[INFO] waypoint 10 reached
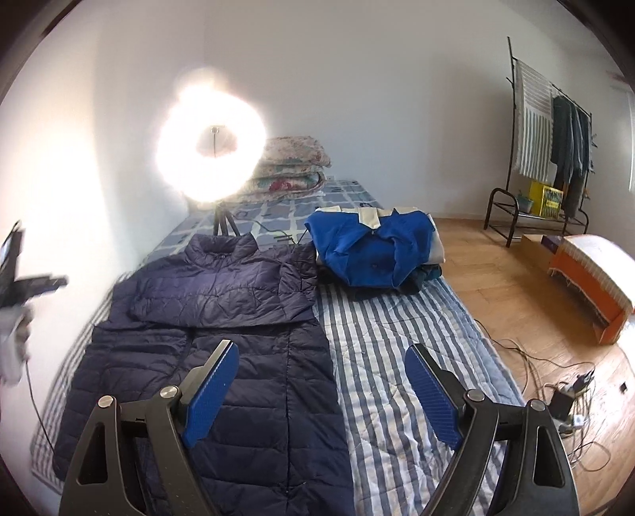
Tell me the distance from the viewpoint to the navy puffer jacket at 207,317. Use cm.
47.1 centimeters
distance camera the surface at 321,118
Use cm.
144.0 centimeters
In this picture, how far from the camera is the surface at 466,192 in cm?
177.8 centimeters
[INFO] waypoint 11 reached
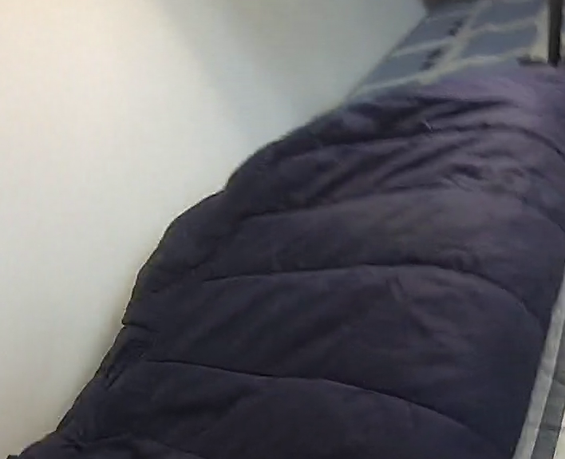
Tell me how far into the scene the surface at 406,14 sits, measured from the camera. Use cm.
81.9 centimeters
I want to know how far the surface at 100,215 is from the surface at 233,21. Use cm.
27.4 centimeters
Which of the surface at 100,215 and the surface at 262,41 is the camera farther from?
the surface at 262,41
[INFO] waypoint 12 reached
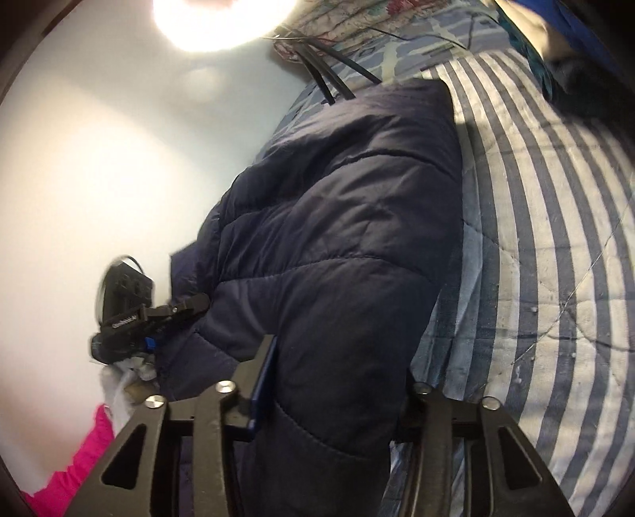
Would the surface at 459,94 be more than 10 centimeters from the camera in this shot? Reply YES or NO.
YES
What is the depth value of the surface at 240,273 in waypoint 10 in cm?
59.6 centimeters
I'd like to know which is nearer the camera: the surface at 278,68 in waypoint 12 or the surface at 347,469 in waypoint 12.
the surface at 347,469 in waypoint 12
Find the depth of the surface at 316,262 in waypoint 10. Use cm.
57.0 centimeters
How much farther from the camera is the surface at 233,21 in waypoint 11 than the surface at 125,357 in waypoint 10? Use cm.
19.5 centimeters
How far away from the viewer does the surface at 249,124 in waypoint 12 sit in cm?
59.3 centimeters
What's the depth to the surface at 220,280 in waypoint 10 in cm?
58.6 centimeters
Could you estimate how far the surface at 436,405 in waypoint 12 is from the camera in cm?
6.3 centimeters
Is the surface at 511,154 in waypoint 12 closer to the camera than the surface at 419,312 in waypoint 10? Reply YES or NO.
YES
